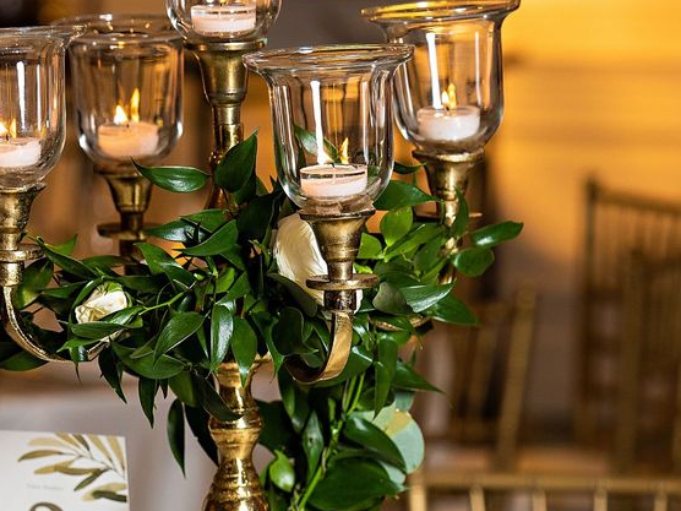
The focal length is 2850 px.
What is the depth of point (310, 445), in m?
1.920
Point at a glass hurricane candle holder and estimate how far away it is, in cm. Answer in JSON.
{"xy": [331, 123], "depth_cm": 168.1}
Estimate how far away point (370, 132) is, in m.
1.691
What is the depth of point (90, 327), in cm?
175.5
